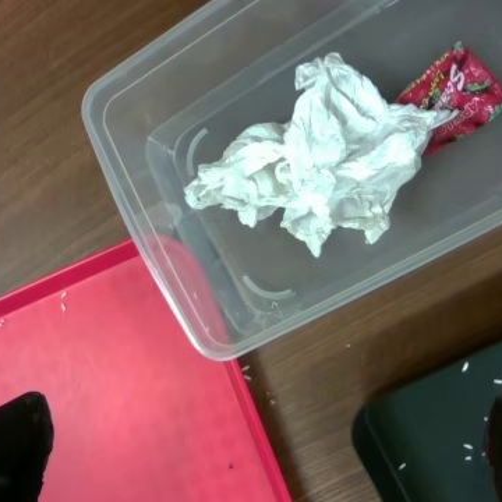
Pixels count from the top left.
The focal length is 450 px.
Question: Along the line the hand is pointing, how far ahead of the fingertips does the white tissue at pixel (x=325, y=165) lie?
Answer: Something like 0.23 m.

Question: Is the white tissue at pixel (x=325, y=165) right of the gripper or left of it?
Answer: Easy: right.

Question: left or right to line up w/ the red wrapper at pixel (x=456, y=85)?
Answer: The red wrapper at pixel (x=456, y=85)? right.

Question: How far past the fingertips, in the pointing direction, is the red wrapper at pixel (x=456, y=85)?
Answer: Roughly 0.26 m.

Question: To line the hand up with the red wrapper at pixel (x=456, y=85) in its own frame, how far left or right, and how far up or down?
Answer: Shift 0.13 m to the right and 0.05 m up.

